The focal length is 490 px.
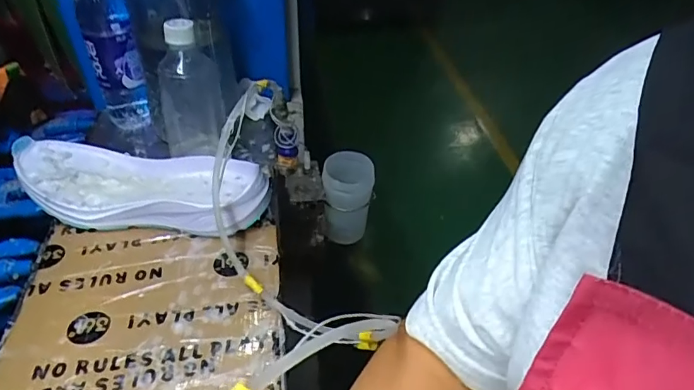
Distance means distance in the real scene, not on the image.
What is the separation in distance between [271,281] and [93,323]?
6.25 inches

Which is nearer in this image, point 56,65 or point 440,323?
point 440,323

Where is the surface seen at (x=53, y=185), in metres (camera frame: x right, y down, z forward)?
(-0.316, -0.010, 0.526)

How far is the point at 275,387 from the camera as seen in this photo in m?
0.391

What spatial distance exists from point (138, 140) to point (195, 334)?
364 millimetres

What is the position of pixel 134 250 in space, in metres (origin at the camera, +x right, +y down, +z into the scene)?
(-0.217, 0.056, 0.498)

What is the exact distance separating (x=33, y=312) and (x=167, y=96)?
0.246 metres

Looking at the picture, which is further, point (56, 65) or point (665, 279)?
point (56, 65)

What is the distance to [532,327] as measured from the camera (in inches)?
8.32

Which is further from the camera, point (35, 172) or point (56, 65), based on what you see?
point (56, 65)

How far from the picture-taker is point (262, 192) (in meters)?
0.510

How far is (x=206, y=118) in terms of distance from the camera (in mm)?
576

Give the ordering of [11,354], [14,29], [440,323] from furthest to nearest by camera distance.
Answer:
[14,29] > [11,354] > [440,323]

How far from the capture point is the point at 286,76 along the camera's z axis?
2.463 feet

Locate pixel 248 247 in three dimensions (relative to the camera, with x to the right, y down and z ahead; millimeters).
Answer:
(-103, 54, 508)

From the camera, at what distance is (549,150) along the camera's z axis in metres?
0.223

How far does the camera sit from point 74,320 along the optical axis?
17.01 inches

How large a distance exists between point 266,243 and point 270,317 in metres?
0.093

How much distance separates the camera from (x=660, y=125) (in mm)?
185

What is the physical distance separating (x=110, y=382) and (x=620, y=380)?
36.8 cm

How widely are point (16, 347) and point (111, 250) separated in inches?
4.74

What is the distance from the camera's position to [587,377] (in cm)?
18.4

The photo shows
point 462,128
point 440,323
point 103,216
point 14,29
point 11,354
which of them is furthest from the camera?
point 462,128
